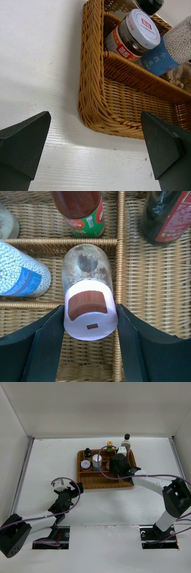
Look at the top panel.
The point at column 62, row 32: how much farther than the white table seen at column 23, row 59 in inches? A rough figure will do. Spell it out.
Two inches.

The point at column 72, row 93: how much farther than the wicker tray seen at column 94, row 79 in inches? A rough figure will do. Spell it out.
Two inches.

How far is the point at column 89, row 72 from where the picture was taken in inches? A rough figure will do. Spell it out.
Eight inches.

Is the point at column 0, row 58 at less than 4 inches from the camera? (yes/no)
No.

